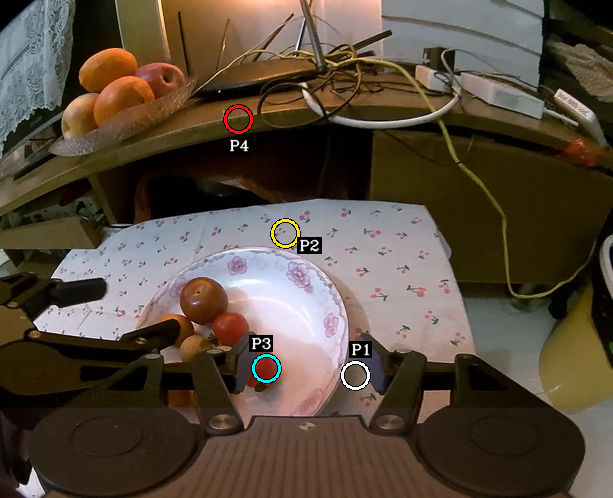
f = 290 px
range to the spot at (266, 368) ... 0.186 m
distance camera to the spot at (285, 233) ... 0.316 m
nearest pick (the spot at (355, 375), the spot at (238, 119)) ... the spot at (355, 375)
